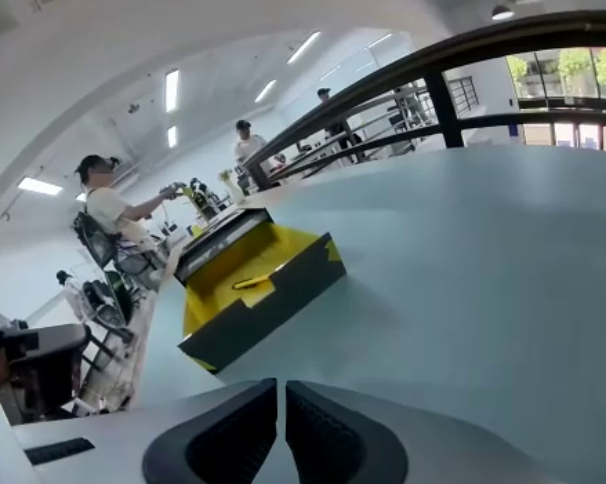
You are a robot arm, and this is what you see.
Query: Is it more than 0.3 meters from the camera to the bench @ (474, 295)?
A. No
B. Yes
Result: A
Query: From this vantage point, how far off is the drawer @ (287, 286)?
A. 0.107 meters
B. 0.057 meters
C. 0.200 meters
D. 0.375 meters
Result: C
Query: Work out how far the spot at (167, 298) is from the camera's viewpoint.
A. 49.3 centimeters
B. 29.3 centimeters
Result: A
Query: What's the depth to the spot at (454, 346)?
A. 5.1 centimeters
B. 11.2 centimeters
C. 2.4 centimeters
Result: B
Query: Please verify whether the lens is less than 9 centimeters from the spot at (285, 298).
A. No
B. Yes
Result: A
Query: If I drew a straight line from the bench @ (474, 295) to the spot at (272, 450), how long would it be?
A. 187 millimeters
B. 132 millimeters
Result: A
